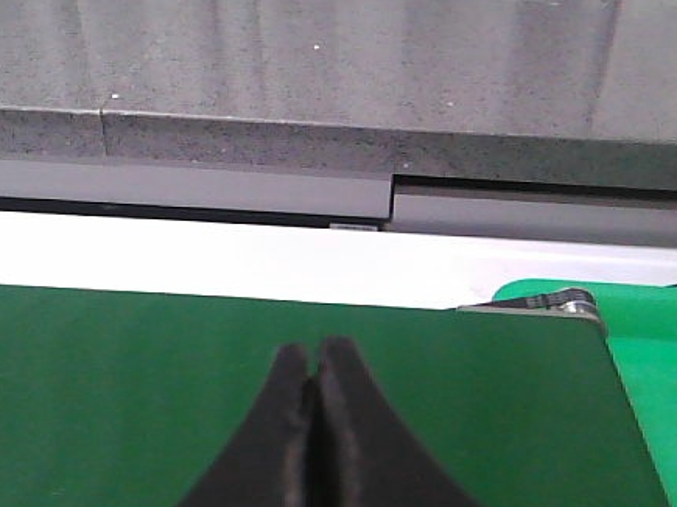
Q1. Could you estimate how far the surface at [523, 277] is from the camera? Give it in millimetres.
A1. 573 millimetres

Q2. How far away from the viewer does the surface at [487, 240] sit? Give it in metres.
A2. 0.611 metres

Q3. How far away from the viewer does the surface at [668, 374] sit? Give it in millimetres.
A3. 495 millimetres

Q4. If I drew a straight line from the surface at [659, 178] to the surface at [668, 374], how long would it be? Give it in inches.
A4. 6.0 inches

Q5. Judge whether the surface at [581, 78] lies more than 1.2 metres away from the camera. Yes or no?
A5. no

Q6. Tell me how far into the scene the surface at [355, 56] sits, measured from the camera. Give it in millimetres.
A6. 669 millimetres

